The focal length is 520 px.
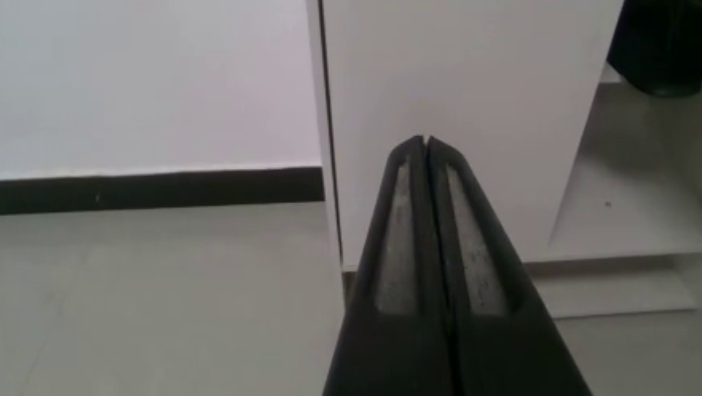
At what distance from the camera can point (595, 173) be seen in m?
0.738

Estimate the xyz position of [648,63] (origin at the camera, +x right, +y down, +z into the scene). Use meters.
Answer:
(0.315, -0.143, 0.527)

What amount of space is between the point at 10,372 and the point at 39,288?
0.441 feet

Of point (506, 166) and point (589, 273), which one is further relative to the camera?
point (589, 273)

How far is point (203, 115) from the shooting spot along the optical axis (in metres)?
0.807

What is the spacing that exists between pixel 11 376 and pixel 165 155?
36.5cm

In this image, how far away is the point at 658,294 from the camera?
73.6 centimetres

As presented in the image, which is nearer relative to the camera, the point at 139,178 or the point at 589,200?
the point at 589,200

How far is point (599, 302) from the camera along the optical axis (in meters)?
0.733

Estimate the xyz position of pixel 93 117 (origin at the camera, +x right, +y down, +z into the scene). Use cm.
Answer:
(-38.8, -12.3, 80.7)

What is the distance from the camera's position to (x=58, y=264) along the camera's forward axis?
0.855 m

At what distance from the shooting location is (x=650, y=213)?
68.1cm

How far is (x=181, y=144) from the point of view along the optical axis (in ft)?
2.767

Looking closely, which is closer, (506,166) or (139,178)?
(506,166)

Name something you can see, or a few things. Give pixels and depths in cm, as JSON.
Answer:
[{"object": "floor", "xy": [114, 300], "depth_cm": 80.3}]

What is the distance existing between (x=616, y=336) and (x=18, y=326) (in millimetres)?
855

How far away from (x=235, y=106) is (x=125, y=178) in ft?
0.774

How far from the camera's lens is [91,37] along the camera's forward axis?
722 mm
